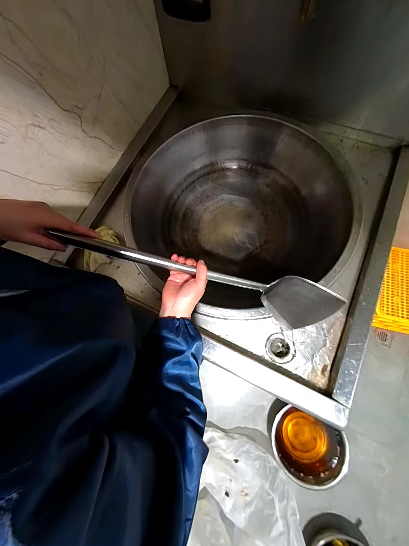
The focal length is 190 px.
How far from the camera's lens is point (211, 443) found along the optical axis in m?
1.018

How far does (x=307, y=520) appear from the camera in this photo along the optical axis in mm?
955

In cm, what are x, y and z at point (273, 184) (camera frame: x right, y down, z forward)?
(28.3, -36.5, 76.7)

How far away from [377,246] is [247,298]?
41.5 cm

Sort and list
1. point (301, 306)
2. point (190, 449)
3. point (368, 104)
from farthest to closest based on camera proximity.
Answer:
point (368, 104)
point (301, 306)
point (190, 449)

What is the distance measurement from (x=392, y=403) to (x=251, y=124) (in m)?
1.704

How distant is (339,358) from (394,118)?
0.766 metres

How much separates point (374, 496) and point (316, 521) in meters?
0.337

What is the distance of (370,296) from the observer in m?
0.526

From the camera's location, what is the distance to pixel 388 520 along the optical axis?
936 millimetres

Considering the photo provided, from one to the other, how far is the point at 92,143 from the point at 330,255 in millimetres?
877

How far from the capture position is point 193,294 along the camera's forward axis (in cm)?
32.9

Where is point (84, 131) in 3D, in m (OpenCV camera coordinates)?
(-0.382, -0.453, 0.592)

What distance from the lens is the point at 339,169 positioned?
0.626m

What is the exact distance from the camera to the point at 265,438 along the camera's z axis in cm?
105.6

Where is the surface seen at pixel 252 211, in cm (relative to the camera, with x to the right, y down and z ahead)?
(21.3, -26.9, 81.6)

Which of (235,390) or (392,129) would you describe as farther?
(235,390)

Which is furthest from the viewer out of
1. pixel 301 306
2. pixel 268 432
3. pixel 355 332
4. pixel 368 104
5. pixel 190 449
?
pixel 268 432

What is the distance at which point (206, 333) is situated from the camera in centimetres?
55.8

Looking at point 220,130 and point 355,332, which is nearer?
point 355,332

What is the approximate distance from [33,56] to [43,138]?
16.0cm

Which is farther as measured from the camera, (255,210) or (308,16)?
(255,210)

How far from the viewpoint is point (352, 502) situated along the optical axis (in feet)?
3.327
